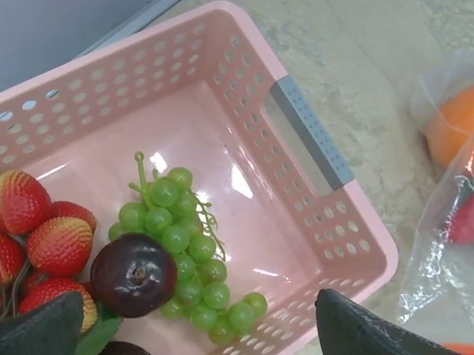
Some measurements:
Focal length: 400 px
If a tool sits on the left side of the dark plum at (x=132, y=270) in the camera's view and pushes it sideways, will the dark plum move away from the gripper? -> no
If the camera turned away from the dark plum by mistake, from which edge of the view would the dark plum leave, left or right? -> left
